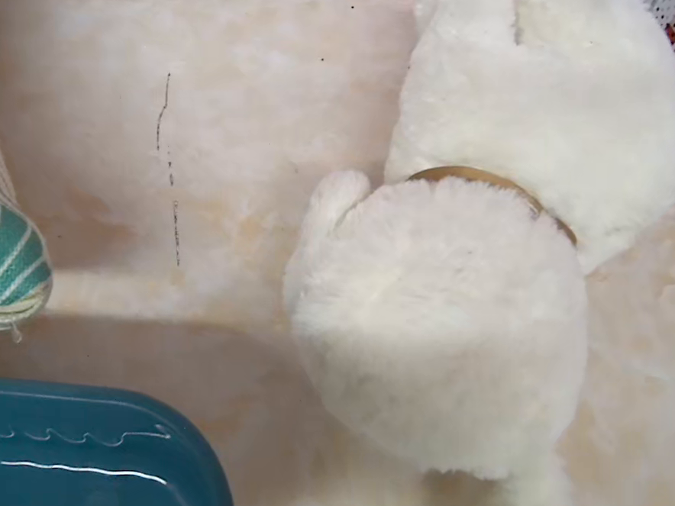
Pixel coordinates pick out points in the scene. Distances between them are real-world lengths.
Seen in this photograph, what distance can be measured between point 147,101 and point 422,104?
7.89 inches

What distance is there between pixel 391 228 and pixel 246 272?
0.389 feet

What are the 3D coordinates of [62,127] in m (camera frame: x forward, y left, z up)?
(0.319, 0.181, 0.076)

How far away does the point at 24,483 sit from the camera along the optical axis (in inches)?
8.28

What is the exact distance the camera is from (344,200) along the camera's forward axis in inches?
8.55

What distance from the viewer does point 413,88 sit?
0.248 m

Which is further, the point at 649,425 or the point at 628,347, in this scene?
the point at 628,347

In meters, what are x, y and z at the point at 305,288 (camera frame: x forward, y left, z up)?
(0.199, 0.013, -0.013)

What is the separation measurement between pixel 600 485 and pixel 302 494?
14.8 cm

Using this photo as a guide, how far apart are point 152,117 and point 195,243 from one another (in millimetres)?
100

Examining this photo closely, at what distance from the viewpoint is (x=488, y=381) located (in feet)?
0.588

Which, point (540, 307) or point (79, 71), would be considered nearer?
point (540, 307)

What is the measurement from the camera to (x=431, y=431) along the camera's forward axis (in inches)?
7.03

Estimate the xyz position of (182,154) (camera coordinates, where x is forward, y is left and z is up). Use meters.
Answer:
(0.325, 0.102, 0.059)

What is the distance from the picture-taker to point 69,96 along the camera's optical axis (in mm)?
334

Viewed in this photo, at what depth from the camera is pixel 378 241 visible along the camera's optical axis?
0.196 metres

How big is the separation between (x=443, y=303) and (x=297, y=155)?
0.618 feet

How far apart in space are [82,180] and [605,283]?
325mm

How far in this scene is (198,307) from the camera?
274 mm

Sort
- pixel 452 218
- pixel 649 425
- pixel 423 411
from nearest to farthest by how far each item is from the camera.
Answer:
pixel 423 411 → pixel 452 218 → pixel 649 425

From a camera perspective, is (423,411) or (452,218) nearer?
(423,411)

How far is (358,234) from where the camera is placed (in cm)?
19.9

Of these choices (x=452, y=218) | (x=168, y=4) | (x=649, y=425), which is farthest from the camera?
(x=168, y=4)
